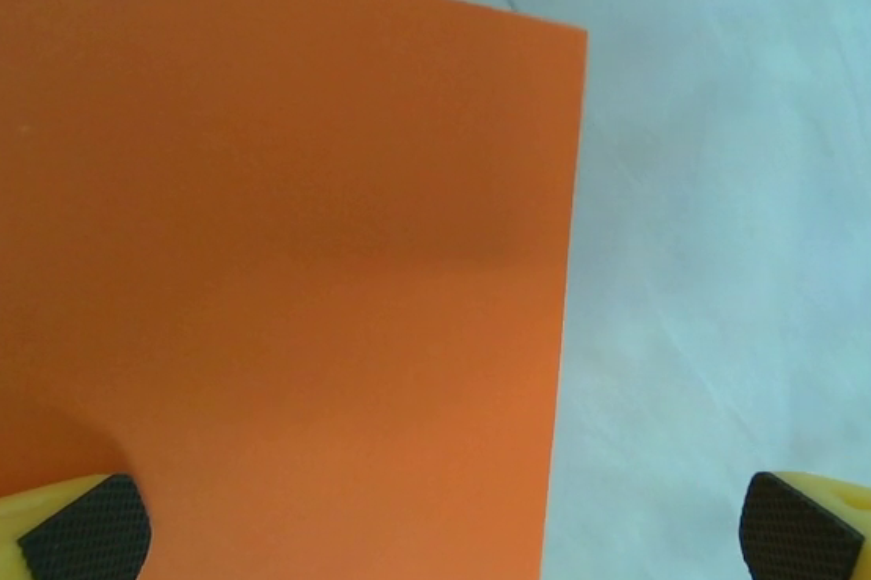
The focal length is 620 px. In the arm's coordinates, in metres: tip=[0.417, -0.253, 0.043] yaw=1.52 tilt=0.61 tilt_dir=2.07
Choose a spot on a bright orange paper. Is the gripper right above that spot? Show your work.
Bright orange paper: pixel (255, 195)
Where the gripper would land: (377, 453)
Gap right in the picture ≈ -0.019 m
Gap up in the picture ≈ 0.047 m
Picture right, in the arm's axes = (cos(yaw), sin(yaw)) = (cos(1.52), sin(1.52)) = (0.051, 0.999)
Picture up, in the arm's axes = (-sin(yaw), cos(yaw)) = (-0.999, 0.051)
Move = gap right · picture right + gap up · picture up = -0.019 · (0.051, 0.999) + 0.047 · (-0.999, 0.051) = (-0.048, -0.017) m
Target = tip + move = (0.417, -0.253) + (-0.048, -0.017) = (0.369, -0.270) m
Length of the move = √((-0.048)² + (-0.017)²) = 0.051 m
Lined up (within 0.02 m)? 0.051 ≥ 0.02, so no
